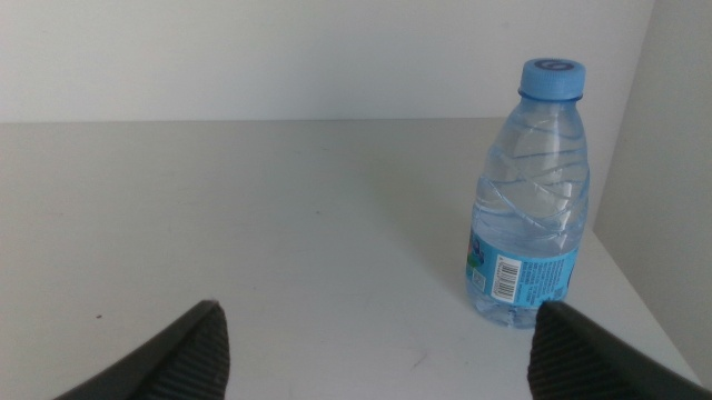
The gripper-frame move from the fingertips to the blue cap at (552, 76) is 9.0 cm to the right, 4.5 cm up and 15.3 cm forward.
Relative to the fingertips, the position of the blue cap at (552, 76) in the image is higher.
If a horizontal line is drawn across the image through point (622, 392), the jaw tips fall above it.
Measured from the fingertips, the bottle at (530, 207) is 18.3 cm away.
